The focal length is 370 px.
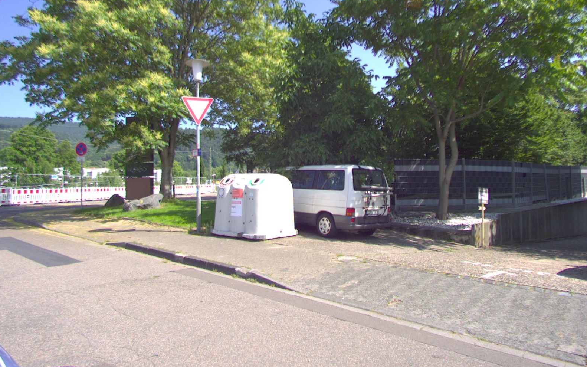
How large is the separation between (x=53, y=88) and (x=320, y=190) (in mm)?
10519

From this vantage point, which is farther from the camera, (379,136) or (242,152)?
(242,152)

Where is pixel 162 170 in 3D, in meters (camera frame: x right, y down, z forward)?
(-5.96, -0.56, 16.71)

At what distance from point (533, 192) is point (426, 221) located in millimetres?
7302

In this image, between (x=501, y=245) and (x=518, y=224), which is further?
(x=518, y=224)

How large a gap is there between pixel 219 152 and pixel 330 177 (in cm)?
2058

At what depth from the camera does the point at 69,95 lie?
1390 cm

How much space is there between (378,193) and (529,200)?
10168 mm

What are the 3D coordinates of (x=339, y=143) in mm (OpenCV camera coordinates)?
(1457, -1225, 11704)

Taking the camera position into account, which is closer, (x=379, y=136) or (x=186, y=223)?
(x=379, y=136)

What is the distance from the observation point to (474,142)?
18420 mm

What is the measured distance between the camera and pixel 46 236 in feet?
35.1

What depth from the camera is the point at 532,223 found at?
13967mm

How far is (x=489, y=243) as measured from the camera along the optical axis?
36.5 feet

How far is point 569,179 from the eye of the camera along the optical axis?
2076cm

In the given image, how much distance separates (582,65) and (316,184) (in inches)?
290

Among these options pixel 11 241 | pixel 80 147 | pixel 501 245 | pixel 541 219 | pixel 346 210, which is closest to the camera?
pixel 346 210

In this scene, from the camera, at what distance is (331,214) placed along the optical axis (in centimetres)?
964

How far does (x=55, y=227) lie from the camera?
12.2 m

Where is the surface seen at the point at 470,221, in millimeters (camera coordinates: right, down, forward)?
(5520, 1152, 11698)

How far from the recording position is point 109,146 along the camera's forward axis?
45.5 feet

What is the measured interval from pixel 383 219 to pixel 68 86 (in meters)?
11.8

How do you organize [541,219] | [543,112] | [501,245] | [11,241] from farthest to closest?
[543,112]
[541,219]
[501,245]
[11,241]
